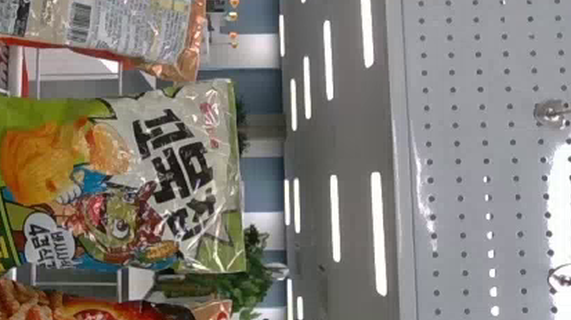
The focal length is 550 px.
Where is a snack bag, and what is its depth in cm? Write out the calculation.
Pixel: (127, 181)
Endpoints: (96, 100), (101, 268)
Size in pixels = √((101 − 96)² + (268 − 100)²) = 168 px
Physical size ≈ 13.4 cm
Distance from the camera = focal length × physical size ÷ size in pixels = 550 × 13.4 ÷ 168 = 43.9 cm
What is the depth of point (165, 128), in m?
0.454
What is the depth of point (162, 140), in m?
0.448
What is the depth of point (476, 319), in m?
0.451
